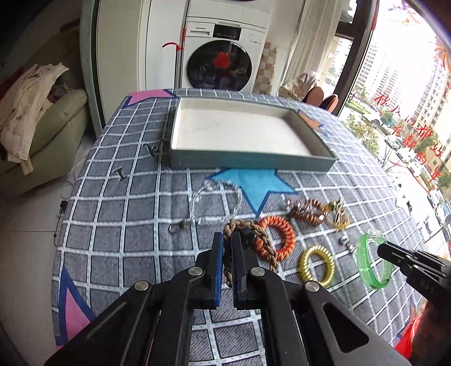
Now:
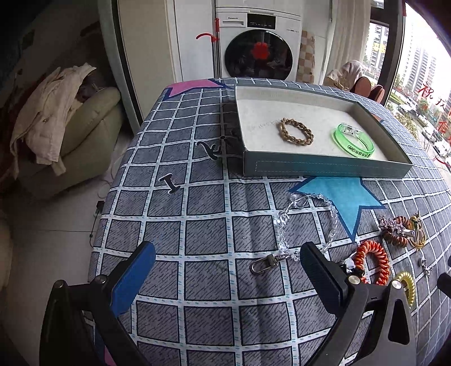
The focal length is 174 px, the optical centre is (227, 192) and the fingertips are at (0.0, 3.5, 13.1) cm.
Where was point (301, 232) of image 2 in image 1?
[210, 207]
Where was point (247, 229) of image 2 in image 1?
[169, 203]
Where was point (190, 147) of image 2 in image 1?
[138, 147]
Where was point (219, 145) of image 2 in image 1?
[158, 146]
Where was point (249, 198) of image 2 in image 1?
[173, 183]
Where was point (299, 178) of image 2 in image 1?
[216, 170]
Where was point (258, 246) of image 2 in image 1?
[175, 215]
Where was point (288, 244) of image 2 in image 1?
[197, 214]
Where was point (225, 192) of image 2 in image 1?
[156, 179]
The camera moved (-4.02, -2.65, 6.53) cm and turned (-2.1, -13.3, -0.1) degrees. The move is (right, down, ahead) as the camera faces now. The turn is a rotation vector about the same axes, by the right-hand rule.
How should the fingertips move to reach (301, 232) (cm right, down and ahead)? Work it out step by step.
Same point in image 1: (210, 207)
Lens distortion: too large to triangulate
Estimated depth ≈ 14.7 cm
Right of the camera ≈ 6.8 cm
Down from the camera ≈ 3.7 cm
Offset = (right, down, depth) - fingertips = (6.8, 3.7, 14.7) - (0.0, 3.5, 13.1) = (6.8, 0.2, 1.6) cm
Is that point where the fingertips would close? no
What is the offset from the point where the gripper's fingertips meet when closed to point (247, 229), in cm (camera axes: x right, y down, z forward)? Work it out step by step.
Same point in image 1: (169, 203)
Lens distortion: too large to triangulate
Estimated depth ≈ 15.2 cm
Right of the camera = (x - centre x) * depth / focal length = (247 - 227) * 15.2 / 174 = 1.7 cm
Down from the camera = (y - centre y) * depth / focal length = (229 - 192) * 15.2 / 174 = 3.2 cm
Offset = (right, down, depth) - fingertips = (1.7, 3.2, 15.2) - (0.0, 3.5, 13.1) = (1.7, -0.3, 2.1) cm
Is that point where the fingertips would close? no
